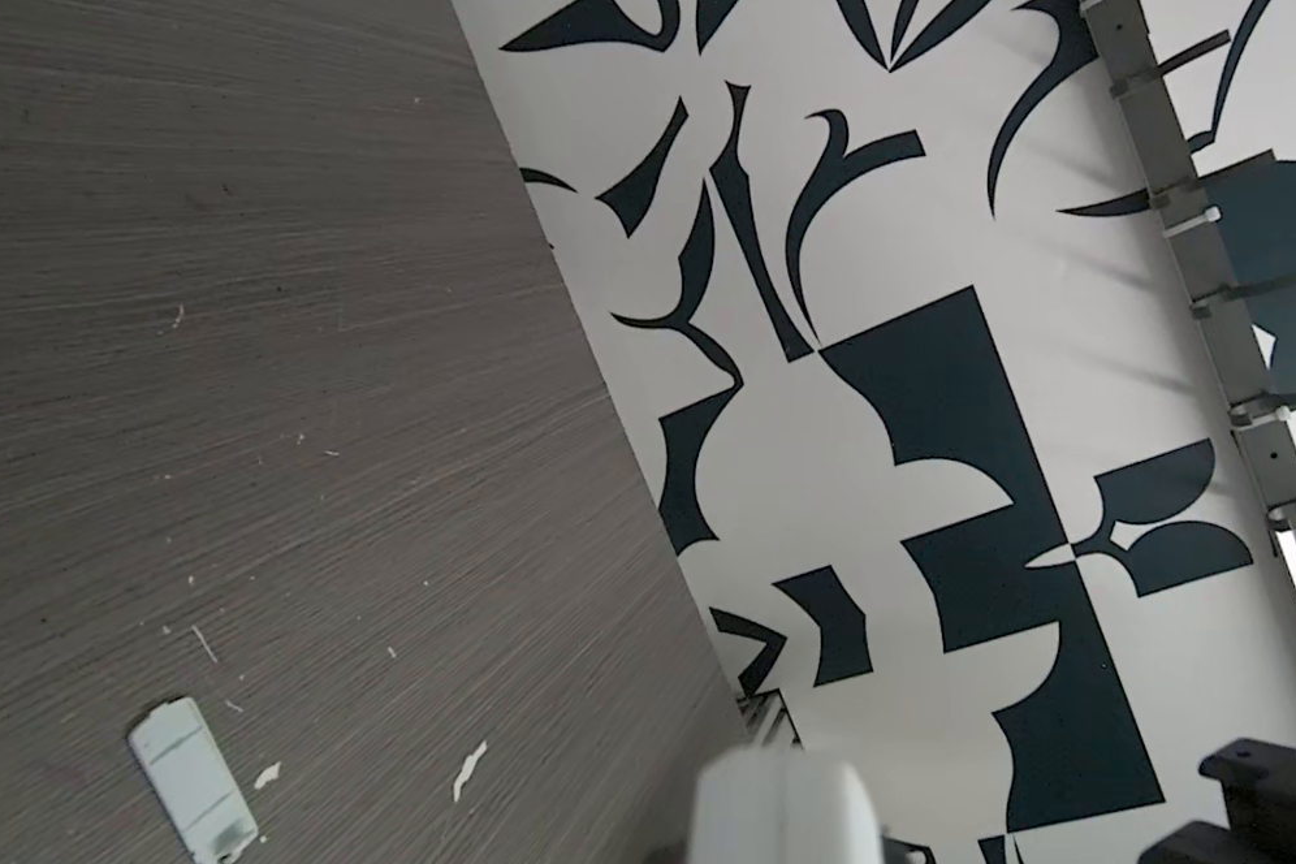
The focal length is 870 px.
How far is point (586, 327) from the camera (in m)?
0.777
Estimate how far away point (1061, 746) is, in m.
0.728
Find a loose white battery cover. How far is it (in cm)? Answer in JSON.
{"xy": [193, 783], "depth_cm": 33.1}
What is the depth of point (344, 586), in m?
0.422
